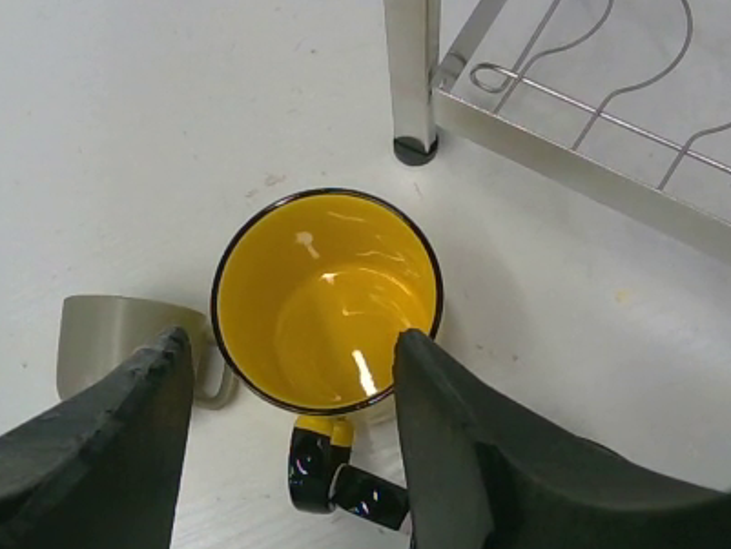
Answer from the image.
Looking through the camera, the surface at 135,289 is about 37 cm away.
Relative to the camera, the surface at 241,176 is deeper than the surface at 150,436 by 28 cm.
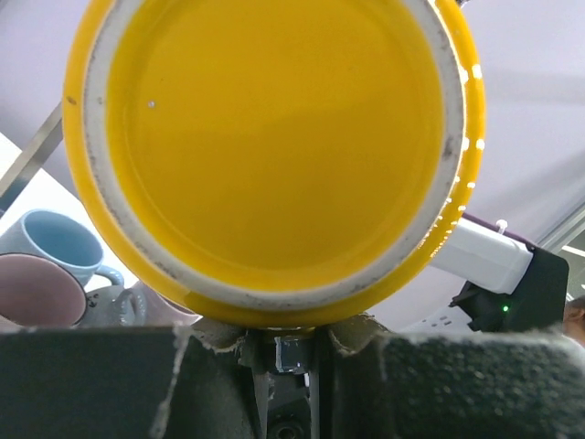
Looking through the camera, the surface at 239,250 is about 7 cm away.
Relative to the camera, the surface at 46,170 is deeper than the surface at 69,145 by 57 cm.
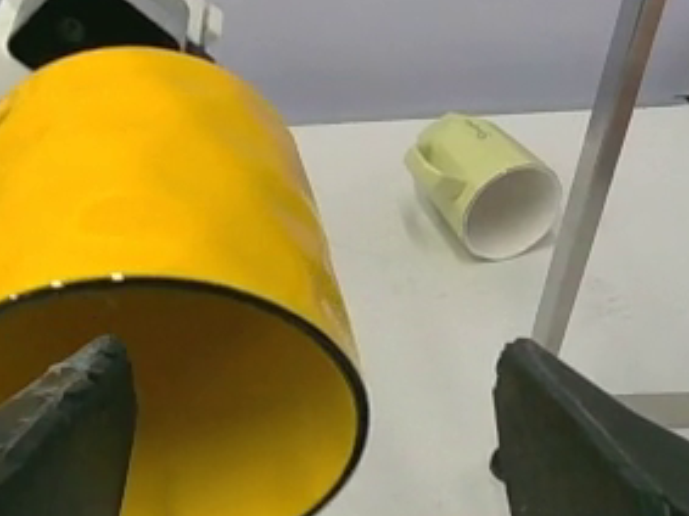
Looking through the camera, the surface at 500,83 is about 97 cm away.
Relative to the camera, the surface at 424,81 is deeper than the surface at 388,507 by 40 cm.
